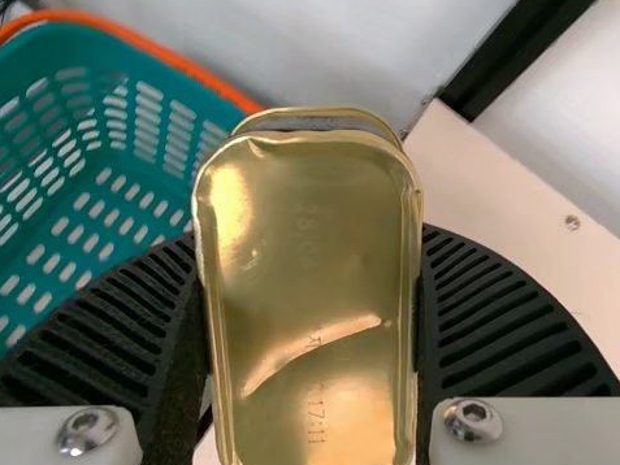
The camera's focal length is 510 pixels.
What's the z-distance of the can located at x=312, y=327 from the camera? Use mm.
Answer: Approximately 112 mm.
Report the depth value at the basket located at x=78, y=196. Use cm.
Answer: Looks like 55.2 cm.
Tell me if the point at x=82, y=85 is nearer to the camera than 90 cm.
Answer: yep
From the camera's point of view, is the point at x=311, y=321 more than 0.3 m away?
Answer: nope
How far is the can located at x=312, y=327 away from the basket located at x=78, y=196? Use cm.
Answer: About 50.6 cm.
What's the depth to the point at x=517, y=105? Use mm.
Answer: The depth is 459 mm.
